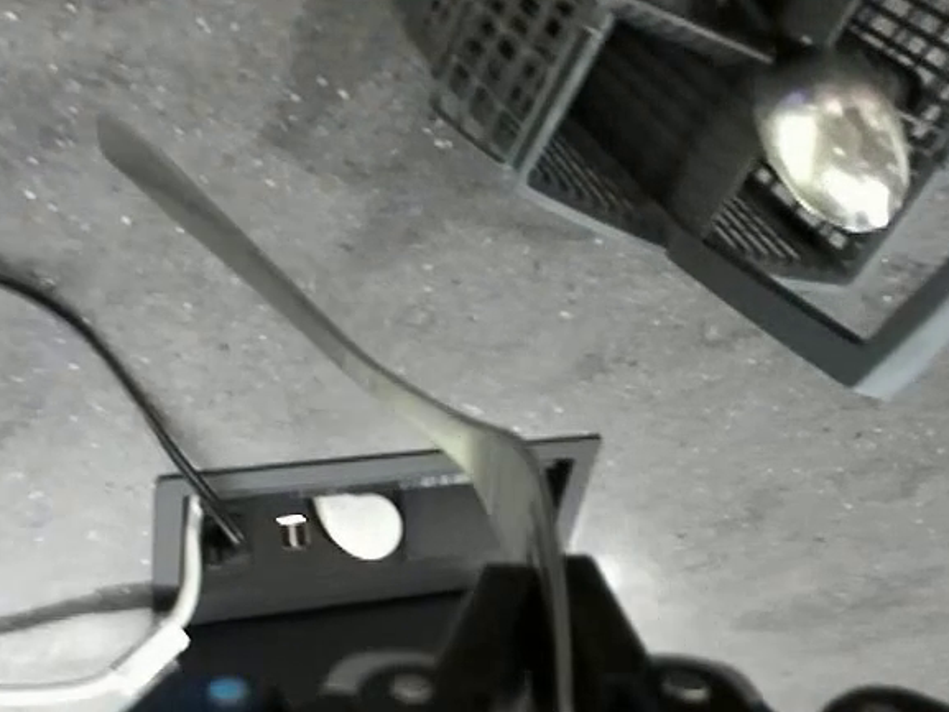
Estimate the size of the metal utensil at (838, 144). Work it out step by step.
Actual span: about 5.6 cm
Endpoints: (796, 60), (881, 229)
Span in the image = sqrt((881 - 796)^2 + (229 - 60)^2) = 189 px
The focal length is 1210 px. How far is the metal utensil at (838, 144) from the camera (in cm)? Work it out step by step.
Depth = focal length * actual span / span in the image = 1210 * 5.6 / 189 = 35.9 cm
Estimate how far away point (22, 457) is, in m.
0.519
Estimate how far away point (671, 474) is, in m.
0.647
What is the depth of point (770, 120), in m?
0.356
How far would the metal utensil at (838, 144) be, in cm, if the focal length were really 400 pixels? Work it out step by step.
Depth = focal length * actual span / span in the image = 400 * 5.6 / 189 = 11.9 cm
